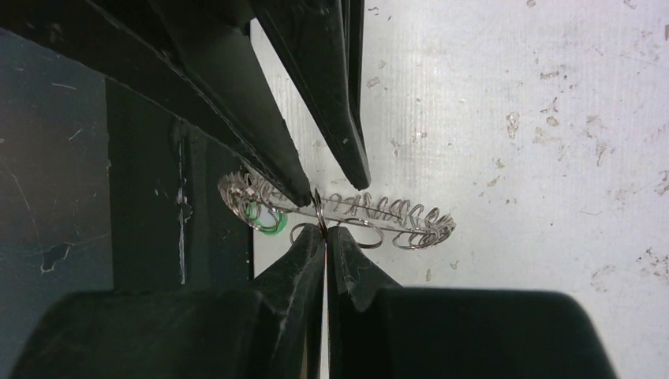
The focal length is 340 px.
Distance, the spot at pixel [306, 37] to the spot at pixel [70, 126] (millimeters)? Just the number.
335

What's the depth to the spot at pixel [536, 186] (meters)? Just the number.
0.289

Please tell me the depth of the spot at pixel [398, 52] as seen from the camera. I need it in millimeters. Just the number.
293

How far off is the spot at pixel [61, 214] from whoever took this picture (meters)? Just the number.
0.324

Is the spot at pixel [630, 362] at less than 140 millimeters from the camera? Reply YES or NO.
NO

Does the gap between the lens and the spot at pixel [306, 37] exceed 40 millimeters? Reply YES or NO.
YES

